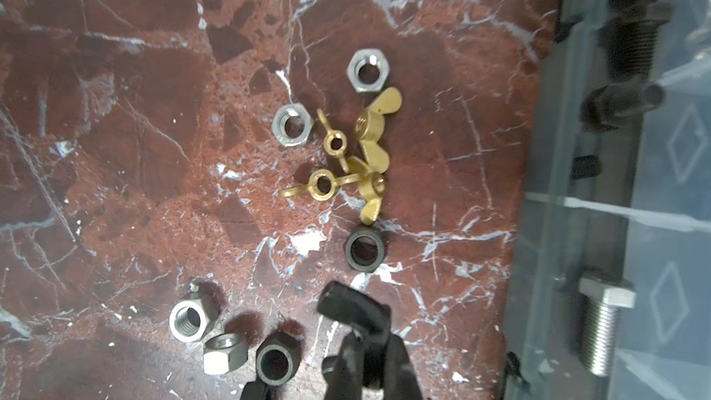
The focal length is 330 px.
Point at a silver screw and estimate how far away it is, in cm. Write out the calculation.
Pixel: (609, 294)
Edge pixels: (581, 362), (611, 279)
Apparent span = sqrt((611 - 581)^2 + (362 - 279)^2) = 88 px
True span ≈ 4.9 cm
Depth = focal length * true span / apparent span = 330 * 4.9 / 88 = 18.4 cm
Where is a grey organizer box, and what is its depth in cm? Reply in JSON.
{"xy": [710, 212], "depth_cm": 14.4}
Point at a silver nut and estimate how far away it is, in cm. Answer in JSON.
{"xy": [365, 58], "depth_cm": 19.9}
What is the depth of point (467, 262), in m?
0.202
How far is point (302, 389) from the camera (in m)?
0.206
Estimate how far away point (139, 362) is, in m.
0.212
